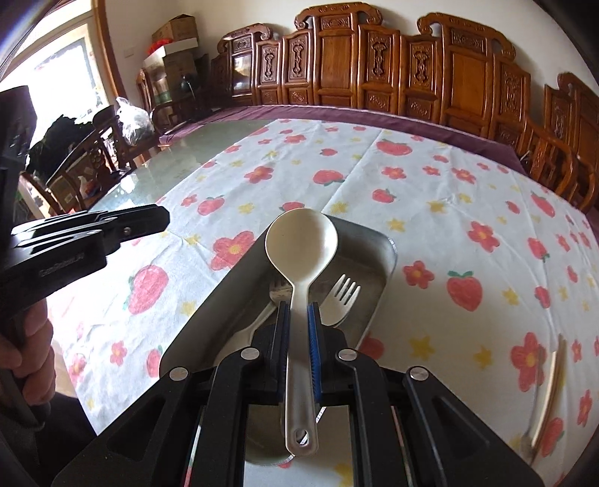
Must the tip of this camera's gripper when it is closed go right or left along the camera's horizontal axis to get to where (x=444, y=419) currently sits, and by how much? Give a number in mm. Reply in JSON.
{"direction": "right", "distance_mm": 45}

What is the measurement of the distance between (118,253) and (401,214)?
467 mm

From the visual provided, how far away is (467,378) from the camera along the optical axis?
0.476ft

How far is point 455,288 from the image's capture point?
208 millimetres

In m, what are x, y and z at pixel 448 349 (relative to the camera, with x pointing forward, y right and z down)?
(0.169, 0.141, 0.091)

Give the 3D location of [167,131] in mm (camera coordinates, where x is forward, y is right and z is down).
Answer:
(1244, -899, -838)

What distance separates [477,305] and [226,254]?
30.4 cm

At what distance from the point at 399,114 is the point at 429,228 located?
3.304 feet

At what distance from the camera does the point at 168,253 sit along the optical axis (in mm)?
300

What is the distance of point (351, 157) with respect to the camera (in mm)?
411

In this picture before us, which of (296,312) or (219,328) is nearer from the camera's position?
(296,312)

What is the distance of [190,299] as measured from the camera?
244 millimetres

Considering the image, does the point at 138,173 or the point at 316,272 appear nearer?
the point at 316,272

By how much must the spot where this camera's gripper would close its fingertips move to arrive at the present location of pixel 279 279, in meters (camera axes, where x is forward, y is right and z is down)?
(0.105, -0.020, -0.010)

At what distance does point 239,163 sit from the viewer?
0.453m

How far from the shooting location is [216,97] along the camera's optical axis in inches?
57.07

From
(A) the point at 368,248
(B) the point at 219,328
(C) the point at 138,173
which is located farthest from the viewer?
(C) the point at 138,173

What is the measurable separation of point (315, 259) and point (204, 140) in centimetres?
65.8

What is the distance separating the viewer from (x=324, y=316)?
0.653ft

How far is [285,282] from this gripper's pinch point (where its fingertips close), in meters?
0.099

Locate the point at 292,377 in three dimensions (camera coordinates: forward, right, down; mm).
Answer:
(92, -2, 55)

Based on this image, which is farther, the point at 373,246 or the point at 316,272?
the point at 373,246

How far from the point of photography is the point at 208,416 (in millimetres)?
49

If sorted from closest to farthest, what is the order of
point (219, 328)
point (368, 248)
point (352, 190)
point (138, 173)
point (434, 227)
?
point (219, 328) < point (368, 248) < point (434, 227) < point (352, 190) < point (138, 173)

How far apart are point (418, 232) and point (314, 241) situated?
0.169 meters

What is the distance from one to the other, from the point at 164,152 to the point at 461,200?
2.785ft

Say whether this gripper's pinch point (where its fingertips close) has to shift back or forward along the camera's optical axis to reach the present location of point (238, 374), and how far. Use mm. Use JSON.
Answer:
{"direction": "back", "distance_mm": 61}
